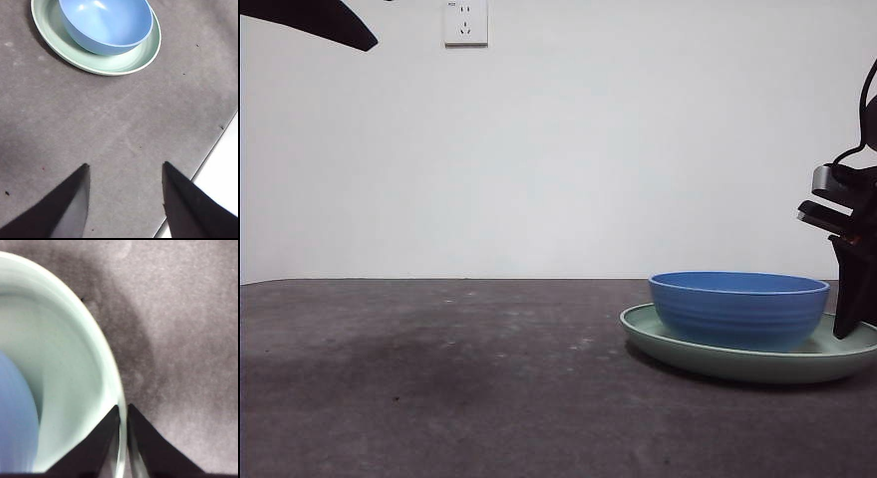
Along the gripper's axis, how far is the bowl near 105,10 ahead of the jaws (millimeters)? Leave out the unit.
Answer:
370
Is the plate near 93,62 located on the left relative to the gripper in this image? Reply YES or NO.
Answer:
YES
Need the left-right offset of the bowl near 105,10 wrt the fingertips. Measure in millimeters.
Answer:
37 left
